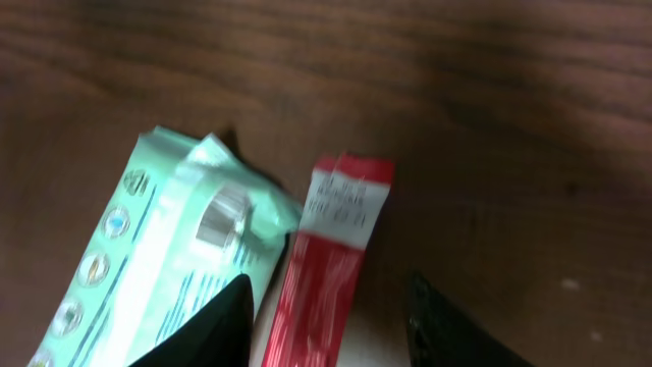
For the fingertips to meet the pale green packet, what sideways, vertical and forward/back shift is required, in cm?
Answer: Estimate: 3.8 cm left, 0.9 cm up and 3.3 cm forward.
